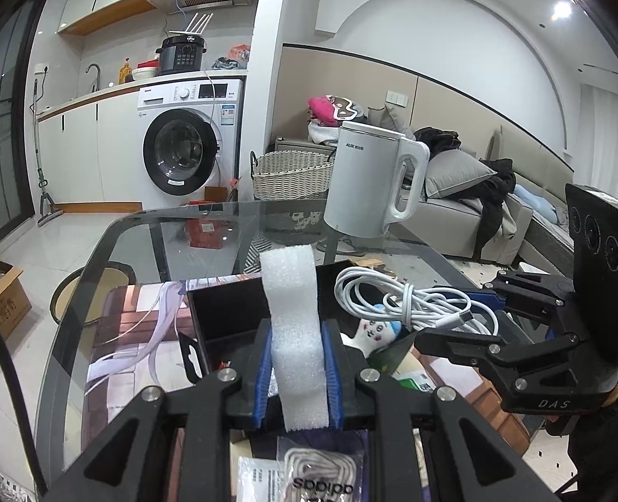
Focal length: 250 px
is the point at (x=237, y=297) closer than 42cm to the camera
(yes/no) Yes
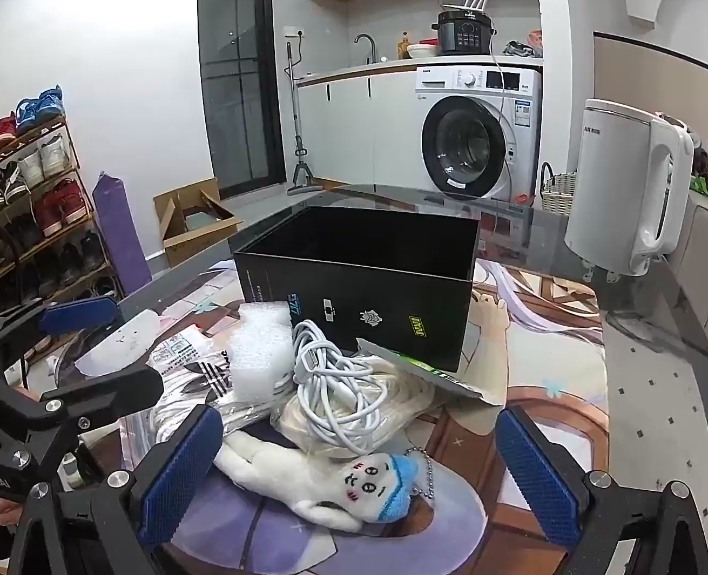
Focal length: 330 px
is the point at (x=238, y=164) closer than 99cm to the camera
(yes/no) No
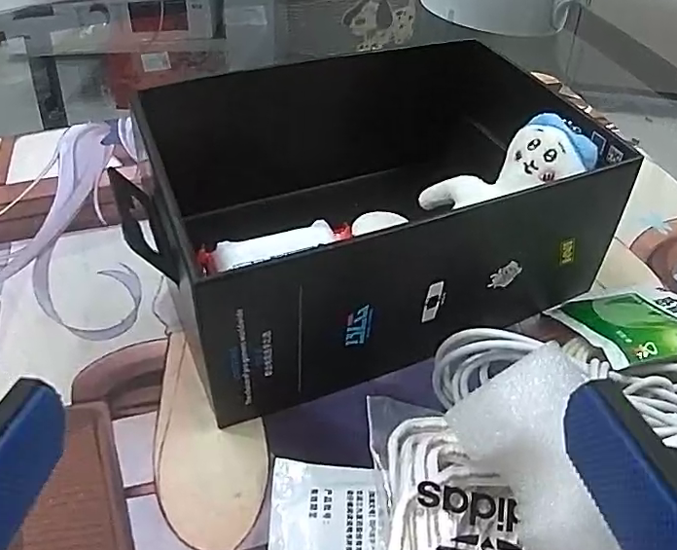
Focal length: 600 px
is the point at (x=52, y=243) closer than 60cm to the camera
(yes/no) Yes
